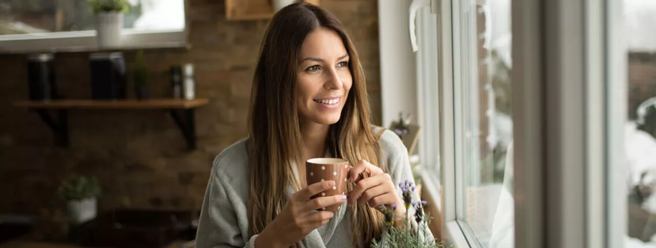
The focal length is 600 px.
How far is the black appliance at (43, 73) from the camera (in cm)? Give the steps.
Endpoints: (40, 53), (41, 99)
Actual span ≈ 25.3 cm
Apparent span = √((41 − 40)² + (99 − 53)²) = 46 px
Distance = focal length × actual span / apparent span = 600 × 25.3 / 46 = 330.0 cm
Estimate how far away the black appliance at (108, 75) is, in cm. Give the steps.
Endpoints: (107, 52), (107, 99)
Actual span ≈ 24.6 cm
Apparent span = 99 − 52 = 47 px
Distance = focal length × actual span / apparent span = 600 × 24.6 / 47 = 314.0 cm
